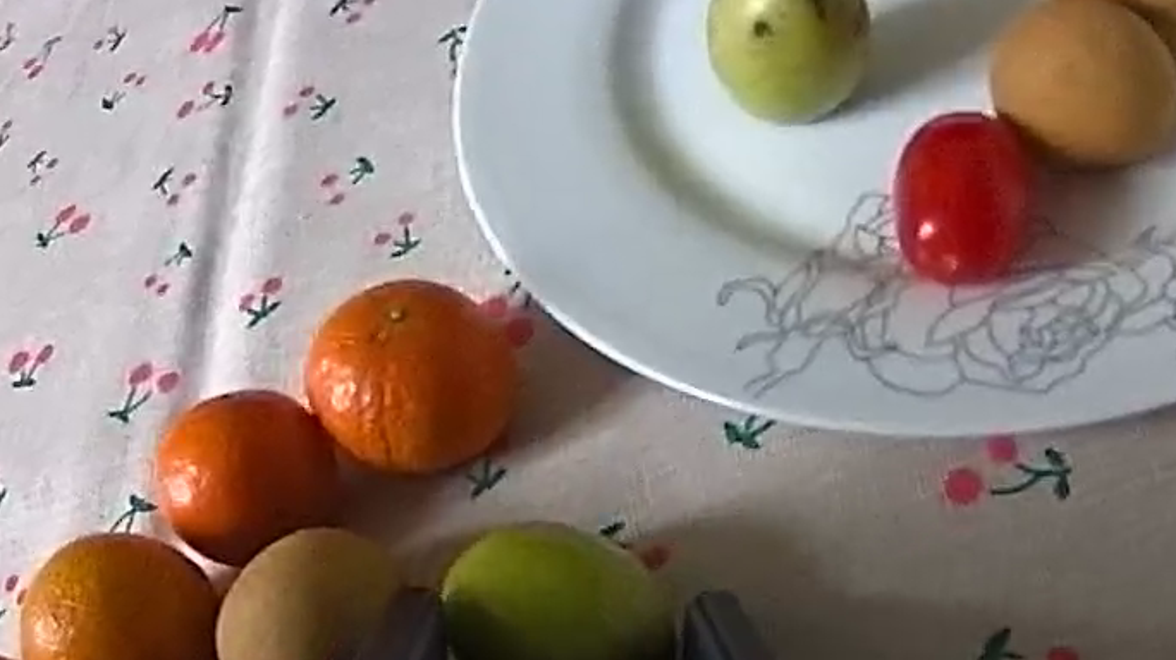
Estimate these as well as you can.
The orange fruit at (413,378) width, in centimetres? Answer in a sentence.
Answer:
The physical width of the orange fruit at (413,378) comes out to 3.3cm.
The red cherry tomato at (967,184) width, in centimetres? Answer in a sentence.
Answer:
The physical width of the red cherry tomato at (967,184) comes out to 2.0cm.
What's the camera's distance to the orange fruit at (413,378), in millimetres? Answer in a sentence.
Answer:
The orange fruit at (413,378) has a depth from the camera of 194mm.
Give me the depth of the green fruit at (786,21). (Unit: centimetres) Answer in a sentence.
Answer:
Measured from the camera, the green fruit at (786,21) is 19.5cm away.
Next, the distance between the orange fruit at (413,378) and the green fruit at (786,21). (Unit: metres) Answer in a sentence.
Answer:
Measured point to point, the orange fruit at (413,378) and the green fruit at (786,21) are 0.081m apart.
